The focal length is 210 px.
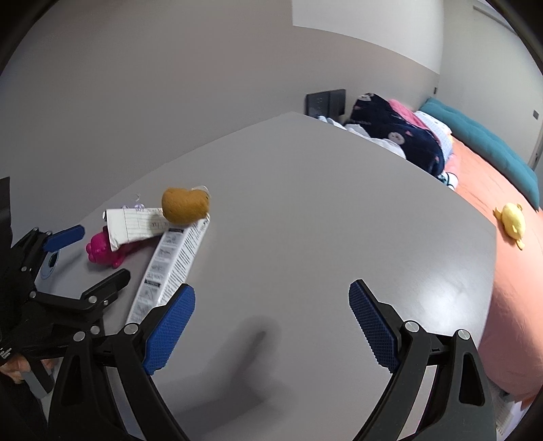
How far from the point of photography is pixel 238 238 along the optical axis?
8.30 inches

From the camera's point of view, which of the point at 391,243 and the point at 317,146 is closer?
the point at 391,243

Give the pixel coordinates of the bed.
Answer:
(509, 271)

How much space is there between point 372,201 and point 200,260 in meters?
0.210

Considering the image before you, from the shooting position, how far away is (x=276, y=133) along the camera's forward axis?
0.361 meters

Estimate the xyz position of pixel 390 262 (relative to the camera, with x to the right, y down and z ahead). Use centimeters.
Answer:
(11.9, 3.4, 18.3)

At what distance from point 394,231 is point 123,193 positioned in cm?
39.3

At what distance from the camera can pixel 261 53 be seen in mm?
289

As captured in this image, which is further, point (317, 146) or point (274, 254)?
point (317, 146)

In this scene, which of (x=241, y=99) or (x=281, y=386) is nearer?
(x=281, y=386)

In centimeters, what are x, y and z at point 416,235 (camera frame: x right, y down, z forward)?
(16.9, 0.8, 20.1)

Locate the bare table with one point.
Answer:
(305, 204)

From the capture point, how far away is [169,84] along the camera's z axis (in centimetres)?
23.3

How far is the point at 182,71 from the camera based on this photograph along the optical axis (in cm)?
23.2

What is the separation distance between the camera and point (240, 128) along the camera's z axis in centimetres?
38.1

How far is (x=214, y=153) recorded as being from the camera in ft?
1.064

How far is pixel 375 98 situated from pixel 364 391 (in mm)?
642

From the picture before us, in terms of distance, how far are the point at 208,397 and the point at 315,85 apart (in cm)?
59.7

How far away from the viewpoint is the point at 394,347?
0.198 ft
